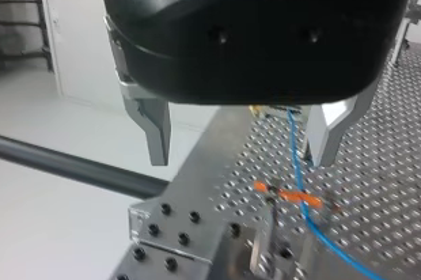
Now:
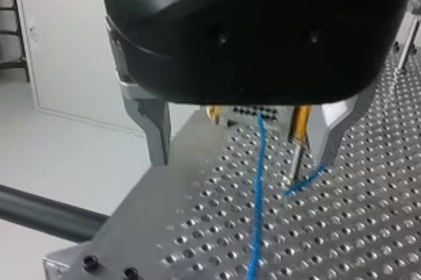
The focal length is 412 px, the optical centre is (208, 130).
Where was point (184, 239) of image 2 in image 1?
[227, 195]
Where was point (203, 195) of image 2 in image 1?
[237, 164]
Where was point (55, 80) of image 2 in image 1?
[77, 70]
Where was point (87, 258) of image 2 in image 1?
[163, 205]
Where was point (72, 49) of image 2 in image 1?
[94, 40]
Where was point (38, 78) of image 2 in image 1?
[62, 67]
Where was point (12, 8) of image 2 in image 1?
[34, 1]
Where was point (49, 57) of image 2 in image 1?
[72, 48]
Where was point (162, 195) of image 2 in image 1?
[207, 164]
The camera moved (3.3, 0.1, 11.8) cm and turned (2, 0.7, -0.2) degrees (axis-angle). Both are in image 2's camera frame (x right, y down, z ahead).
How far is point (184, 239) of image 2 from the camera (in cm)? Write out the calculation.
Match in image 1: (227, 195)
Lens distortion: small
With the camera's turn undone = (227, 195) rotated by (-2, -0.7, 0.2) degrees = (222, 210)
Disparity in x = 222 - 184 = 38 px
Pixels from centre = 222 - 208 = 14 px
Depth = (focal length * move right - pixels from centre * move ahead) / disparity = (412 * 3.3 - 14 * 11.8) / 38 = (1359.6 - 165.2) / 38 = 1194.4 / 38 = 31.4 cm
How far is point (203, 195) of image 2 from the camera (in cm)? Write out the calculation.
Match in image 1: (237, 164)
Lens distortion: small
With the camera's turn undone = (237, 164) rotated by (-2, -0.7, 0.2) degrees = (232, 179)
Disparity in x = 232 - 203 = 29 px
Pixels from centre = 232 - 208 = 24 px
Depth = (focal length * move right - pixels from centre * move ahead) / disparity = (412 * 3.3 - 24 * 11.8) / 29 = (1359.6 - 283.2) / 29 = 1076.4 / 29 = 37.1 cm
